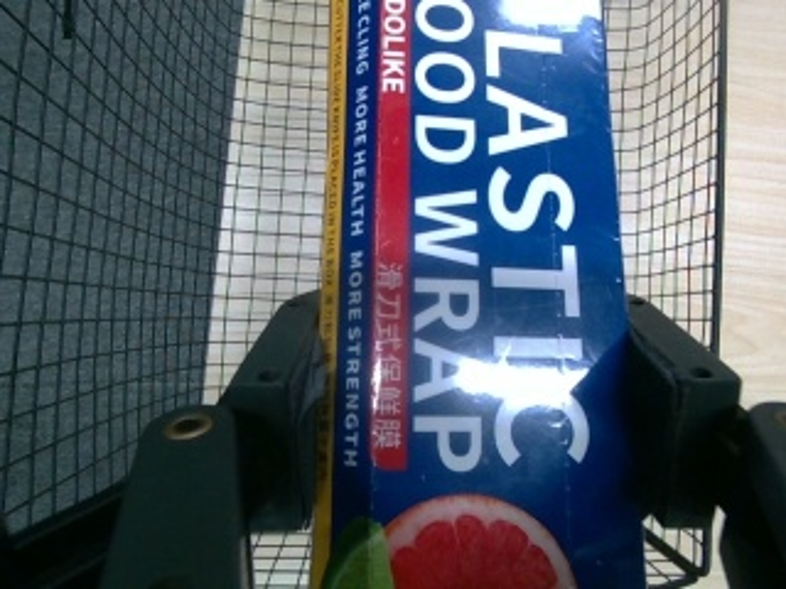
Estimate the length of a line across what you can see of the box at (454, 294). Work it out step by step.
Actual size ≈ 4.6 cm
Edges: (340, 294), (625, 294)
Size in the image = 625 − 340 = 285 px
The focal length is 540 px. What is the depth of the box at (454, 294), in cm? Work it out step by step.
Depth = focal length × actual size / size in the image = 540 × 4.6 / 285 = 8.7 cm
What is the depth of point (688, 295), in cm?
36.1
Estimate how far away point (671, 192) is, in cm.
36.4
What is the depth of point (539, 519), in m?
0.076
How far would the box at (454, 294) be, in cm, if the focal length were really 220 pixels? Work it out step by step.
Depth = focal length × actual size / size in the image = 220 × 4.6 / 285 = 3.6 cm
